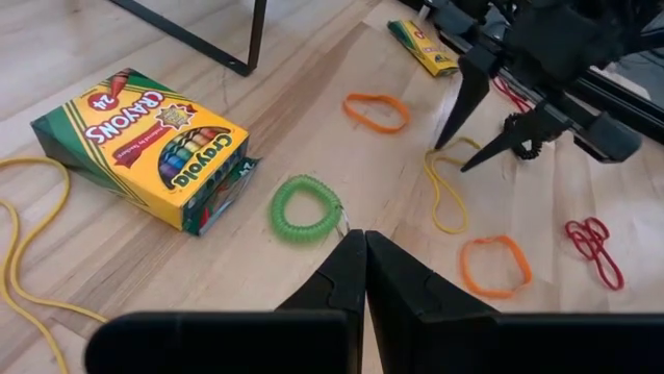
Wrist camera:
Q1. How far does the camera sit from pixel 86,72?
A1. 25 centimeters

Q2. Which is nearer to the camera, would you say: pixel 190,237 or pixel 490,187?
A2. Pixel 190,237

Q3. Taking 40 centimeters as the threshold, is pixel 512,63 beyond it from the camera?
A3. No

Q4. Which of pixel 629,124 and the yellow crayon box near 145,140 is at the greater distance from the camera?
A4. Pixel 629,124

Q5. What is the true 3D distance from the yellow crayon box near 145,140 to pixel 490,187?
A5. 28 centimeters

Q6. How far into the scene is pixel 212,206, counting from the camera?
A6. 21 centimeters

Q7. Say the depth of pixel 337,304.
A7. 6 centimeters

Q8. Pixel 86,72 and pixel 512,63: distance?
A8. 32 centimeters

